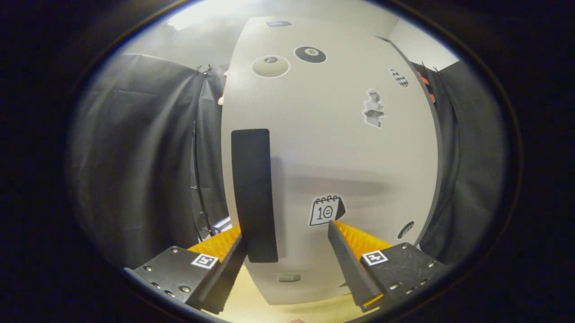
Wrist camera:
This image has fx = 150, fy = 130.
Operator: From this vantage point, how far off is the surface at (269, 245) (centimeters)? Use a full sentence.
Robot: The distance between the lens and the surface at (269, 245) is 11.3 cm.
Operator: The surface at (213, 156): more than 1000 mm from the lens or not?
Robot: No.
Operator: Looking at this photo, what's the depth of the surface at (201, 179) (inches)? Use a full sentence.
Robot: Looking through the camera, the surface at (201, 179) is about 26.9 in away.
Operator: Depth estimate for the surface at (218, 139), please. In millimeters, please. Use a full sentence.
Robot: The surface at (218, 139) has a depth from the camera of 641 mm.
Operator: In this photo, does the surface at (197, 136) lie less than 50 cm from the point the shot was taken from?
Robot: No.
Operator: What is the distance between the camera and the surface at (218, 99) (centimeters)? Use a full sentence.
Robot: The surface at (218, 99) is at a depth of 61.3 cm.
